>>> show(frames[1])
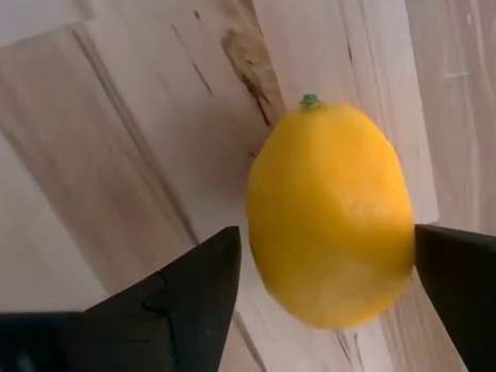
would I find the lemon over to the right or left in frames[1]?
Right.
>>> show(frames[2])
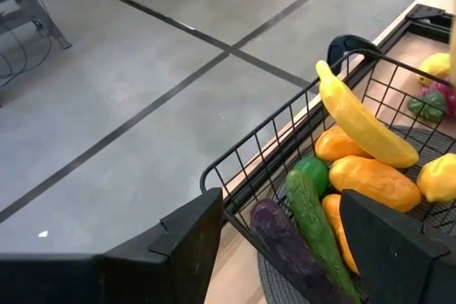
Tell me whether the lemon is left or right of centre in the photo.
Right.
